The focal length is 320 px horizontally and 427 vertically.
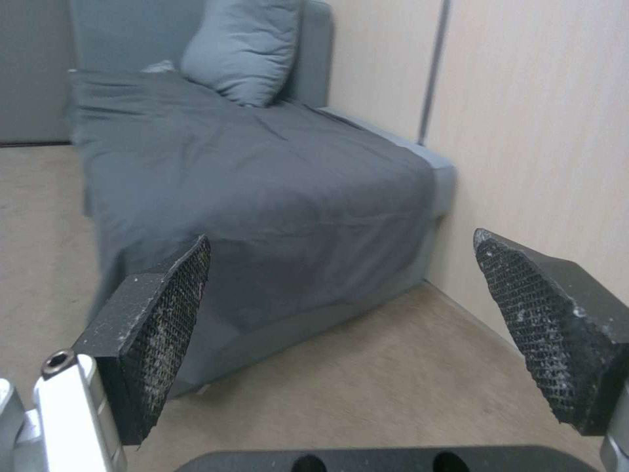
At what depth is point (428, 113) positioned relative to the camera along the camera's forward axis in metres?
0.913

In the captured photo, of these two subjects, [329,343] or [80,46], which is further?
[80,46]

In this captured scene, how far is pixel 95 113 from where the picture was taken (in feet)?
2.303

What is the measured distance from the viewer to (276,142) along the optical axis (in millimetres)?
767

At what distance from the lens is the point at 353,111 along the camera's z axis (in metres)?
1.148

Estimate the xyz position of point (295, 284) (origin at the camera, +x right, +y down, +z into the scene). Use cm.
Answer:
(-4.0, 6.6, 59.6)

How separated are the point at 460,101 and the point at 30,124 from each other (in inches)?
70.78

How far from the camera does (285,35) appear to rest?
1.055 m

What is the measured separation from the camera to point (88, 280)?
81.8cm

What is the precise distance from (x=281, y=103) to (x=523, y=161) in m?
0.741

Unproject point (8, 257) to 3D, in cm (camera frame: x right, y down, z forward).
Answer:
(-81.8, 4.0, 83.9)

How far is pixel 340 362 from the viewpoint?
76.5cm

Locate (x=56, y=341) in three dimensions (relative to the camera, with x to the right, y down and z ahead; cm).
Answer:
(-54.9, 16.4, 66.5)

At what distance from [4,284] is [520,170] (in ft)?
4.112

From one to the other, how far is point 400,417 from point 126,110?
825 mm

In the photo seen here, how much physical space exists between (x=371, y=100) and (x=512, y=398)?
0.757 metres

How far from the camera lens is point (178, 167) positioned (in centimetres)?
56.5

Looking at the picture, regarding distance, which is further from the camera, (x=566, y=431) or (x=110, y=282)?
(x=566, y=431)

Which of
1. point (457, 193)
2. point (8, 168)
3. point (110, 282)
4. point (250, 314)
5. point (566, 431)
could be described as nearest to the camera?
point (110, 282)

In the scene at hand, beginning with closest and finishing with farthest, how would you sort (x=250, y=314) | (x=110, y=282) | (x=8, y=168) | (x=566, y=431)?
1. (x=110, y=282)
2. (x=250, y=314)
3. (x=566, y=431)
4. (x=8, y=168)

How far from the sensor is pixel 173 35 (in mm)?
1543

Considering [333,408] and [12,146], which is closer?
[333,408]

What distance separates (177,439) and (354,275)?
41.7 centimetres
